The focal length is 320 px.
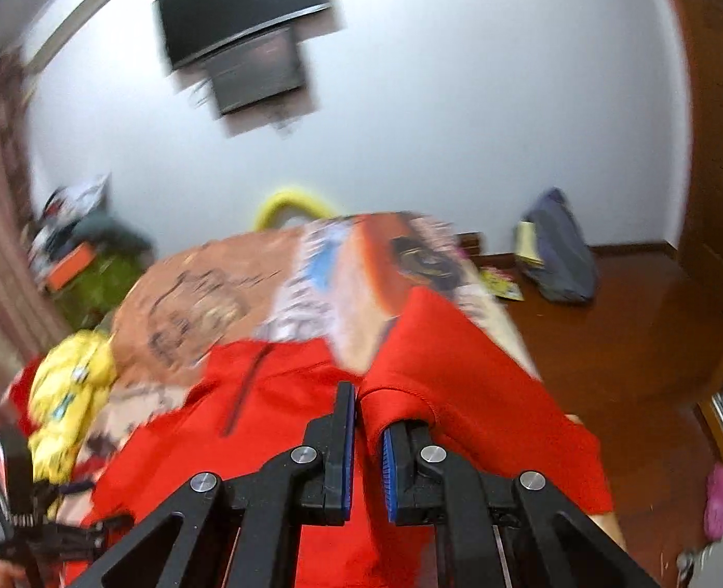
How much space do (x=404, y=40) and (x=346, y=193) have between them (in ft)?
2.352

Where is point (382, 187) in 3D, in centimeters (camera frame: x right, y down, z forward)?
(8.7, -45.7, 132.3)

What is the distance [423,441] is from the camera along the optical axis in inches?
3.29

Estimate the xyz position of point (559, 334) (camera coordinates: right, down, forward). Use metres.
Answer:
(0.766, 0.145, 1.065)

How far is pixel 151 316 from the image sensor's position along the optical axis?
580 millimetres

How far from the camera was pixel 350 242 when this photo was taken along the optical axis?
645 mm

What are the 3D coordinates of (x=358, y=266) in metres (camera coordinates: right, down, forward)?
(-0.006, -0.051, 0.588)

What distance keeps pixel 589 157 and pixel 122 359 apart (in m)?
1.845

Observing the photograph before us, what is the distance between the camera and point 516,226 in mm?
1368

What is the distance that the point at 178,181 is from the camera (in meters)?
1.319

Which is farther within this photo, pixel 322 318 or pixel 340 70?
pixel 340 70

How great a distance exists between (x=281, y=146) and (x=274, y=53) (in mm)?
418

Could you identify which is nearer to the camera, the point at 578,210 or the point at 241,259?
the point at 241,259

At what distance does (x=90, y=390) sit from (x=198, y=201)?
1.150 meters

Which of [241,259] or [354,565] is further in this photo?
[241,259]

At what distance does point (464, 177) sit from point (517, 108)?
398 millimetres

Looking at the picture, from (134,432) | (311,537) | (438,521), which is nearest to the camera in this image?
(438,521)

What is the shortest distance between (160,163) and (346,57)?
3.283 feet

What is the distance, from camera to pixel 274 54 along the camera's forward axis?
937 millimetres

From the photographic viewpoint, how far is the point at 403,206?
53.85 inches

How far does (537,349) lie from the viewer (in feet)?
3.408

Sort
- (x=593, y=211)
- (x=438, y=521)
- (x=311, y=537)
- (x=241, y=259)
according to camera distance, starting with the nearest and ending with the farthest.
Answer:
(x=438, y=521) < (x=311, y=537) < (x=241, y=259) < (x=593, y=211)

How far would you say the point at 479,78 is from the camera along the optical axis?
100.6cm
